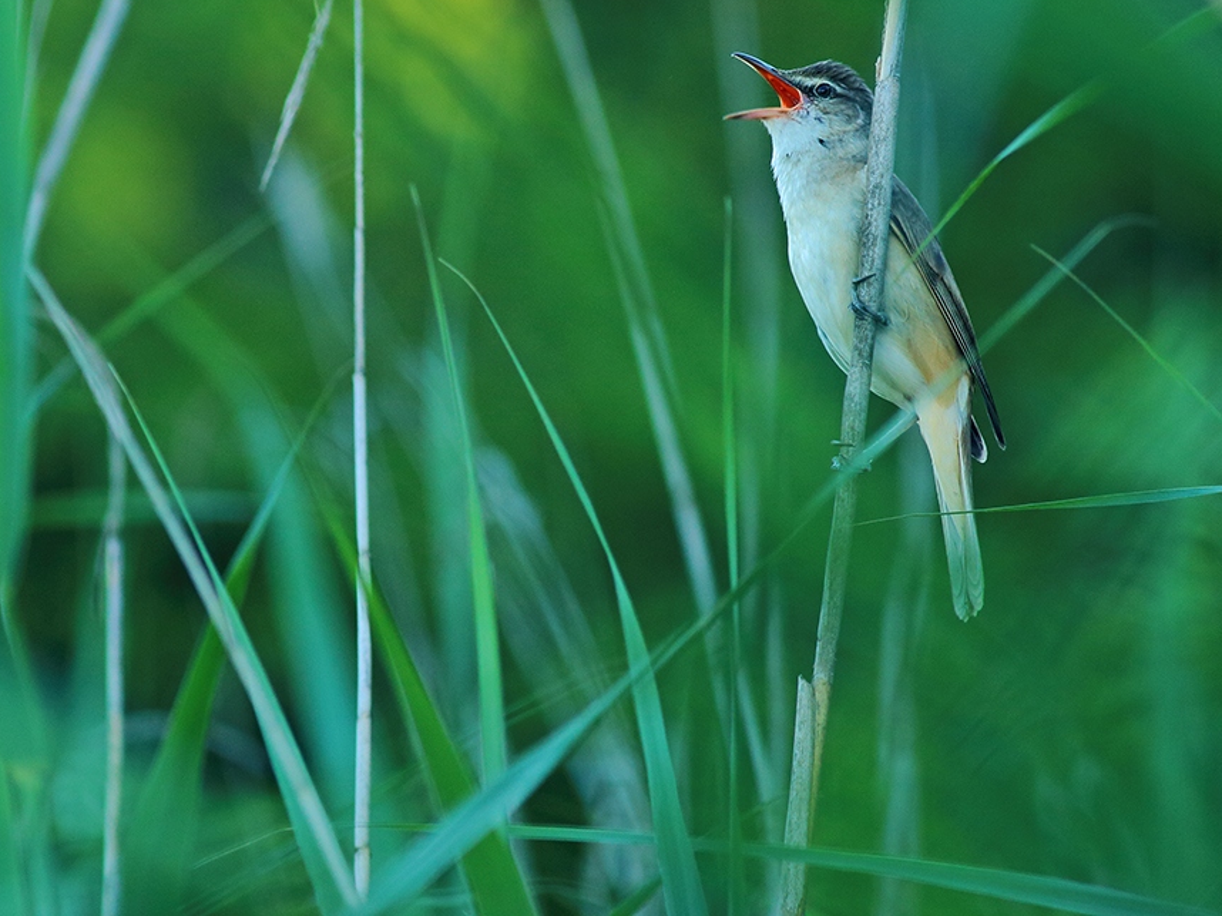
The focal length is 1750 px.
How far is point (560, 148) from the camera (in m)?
0.292
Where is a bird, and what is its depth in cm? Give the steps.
Location: (909, 289)
Opposite edges: (791, 69), (982, 607)
Size in the image = sqrt((982 - 791)^2 + (607 - 69)^2) = 571 px
Real size ≈ 17.0 cm
Distance from the camera = focal length * real size / size in the image = 1750 * 17.0 / 571 = 52.1 cm
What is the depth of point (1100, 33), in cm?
21.6
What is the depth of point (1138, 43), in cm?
21.5
